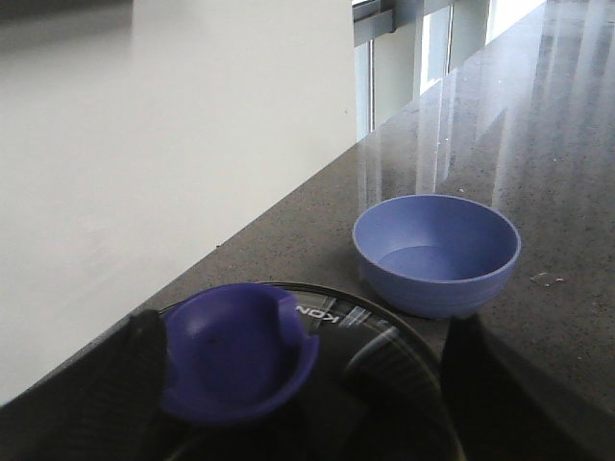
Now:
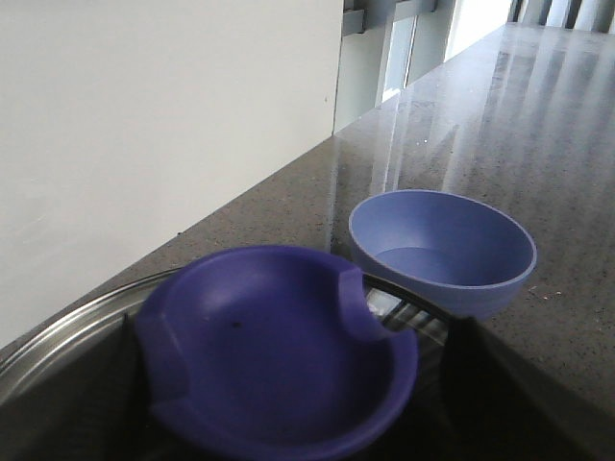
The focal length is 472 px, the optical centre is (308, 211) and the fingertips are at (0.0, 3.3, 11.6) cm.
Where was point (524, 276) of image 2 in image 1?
[504, 268]
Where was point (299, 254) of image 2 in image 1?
[254, 289]
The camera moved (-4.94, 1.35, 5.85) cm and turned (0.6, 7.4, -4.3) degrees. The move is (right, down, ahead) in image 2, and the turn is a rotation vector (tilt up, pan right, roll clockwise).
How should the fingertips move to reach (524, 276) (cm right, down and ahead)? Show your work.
Match in image 1: (504, 268)
Lens distortion: small
Corrected for the turn = (504, 268) rotated by (-0.6, -7.4, 4.3) degrees = (431, 282)
Disparity in x = 431 - 524 = -93 px
Pixels from centre = 431 - 308 = 123 px
Depth = (focal length * move right - pixels from centre * move ahead) / disparity = (472 * (-4.94) - 123 * 5.85) / (-93) = (-2331.68 - 719.55) / (-93) = -3051.23 / (-93) = 32.8 cm
Right of the camera ~ 14.8 cm
Down from the camera ~ 4.5 cm
From the fingertips = (right, down, depth) - fingertips = (14.8, 4.5, 32.8) - (0.0, 3.3, 11.6) = (14.8, 1.2, 21.2) cm
Is that point where the fingertips would close? no
